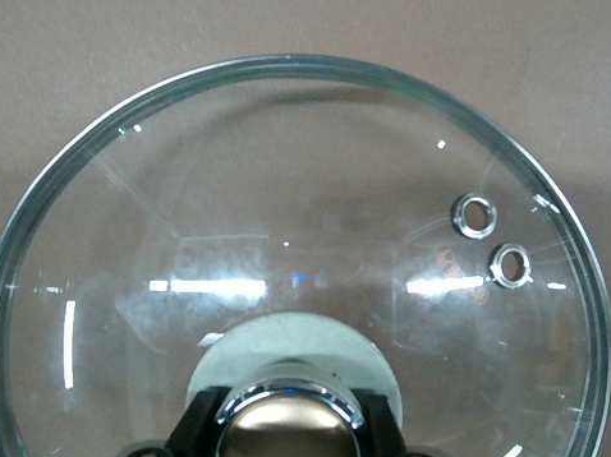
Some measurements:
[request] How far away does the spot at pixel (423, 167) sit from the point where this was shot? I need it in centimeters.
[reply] 21.3
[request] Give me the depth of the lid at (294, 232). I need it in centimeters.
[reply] 22.0
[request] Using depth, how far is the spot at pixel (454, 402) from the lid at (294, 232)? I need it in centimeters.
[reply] 10.6
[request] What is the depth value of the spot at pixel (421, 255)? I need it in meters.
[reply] 0.216
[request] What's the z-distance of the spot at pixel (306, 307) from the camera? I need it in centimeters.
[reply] 21.7
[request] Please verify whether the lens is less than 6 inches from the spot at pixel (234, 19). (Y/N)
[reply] N
